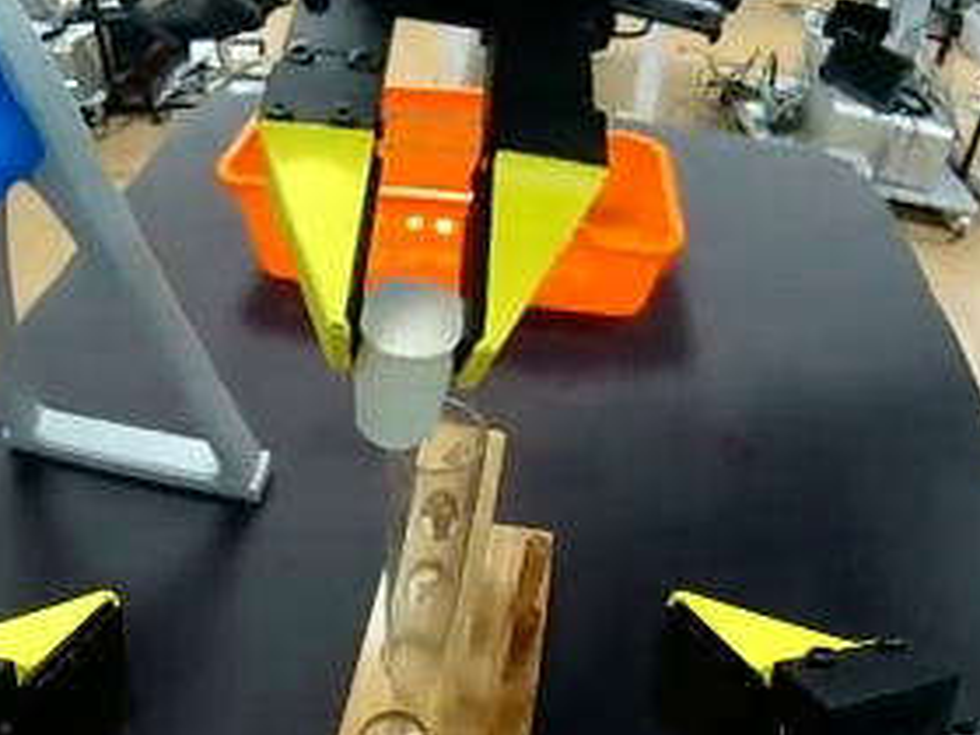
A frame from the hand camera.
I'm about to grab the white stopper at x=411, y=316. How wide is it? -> Around 1.5 cm, I'd say.
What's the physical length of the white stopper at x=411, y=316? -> I'd guess 3.2 cm.
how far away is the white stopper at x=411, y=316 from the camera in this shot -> Roughly 12.7 cm.
